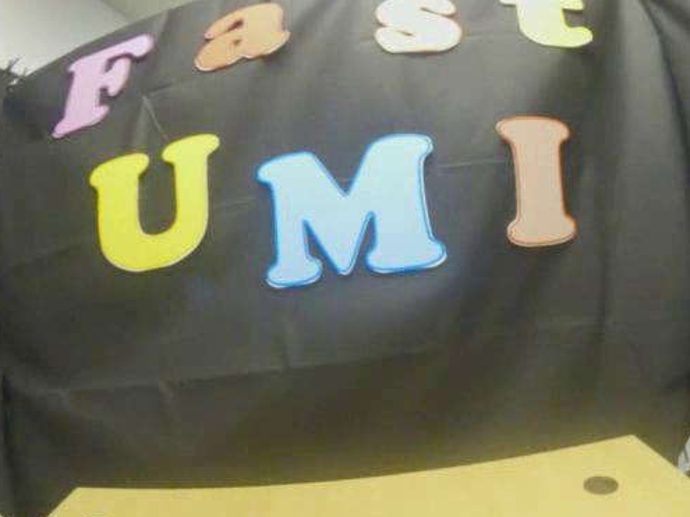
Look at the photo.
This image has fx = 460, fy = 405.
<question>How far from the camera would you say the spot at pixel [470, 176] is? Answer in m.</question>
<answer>That's 0.899 metres.</answer>
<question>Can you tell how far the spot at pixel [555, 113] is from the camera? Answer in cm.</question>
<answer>93.9 centimetres from the camera.</answer>
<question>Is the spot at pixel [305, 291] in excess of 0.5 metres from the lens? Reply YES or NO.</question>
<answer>YES</answer>
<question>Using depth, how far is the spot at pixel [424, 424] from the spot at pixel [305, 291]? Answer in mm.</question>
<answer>Estimated: 381 millimetres.</answer>
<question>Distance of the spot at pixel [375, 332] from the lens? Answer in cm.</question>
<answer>That's 85.0 centimetres.</answer>
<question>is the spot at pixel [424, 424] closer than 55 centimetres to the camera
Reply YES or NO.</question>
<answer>NO</answer>
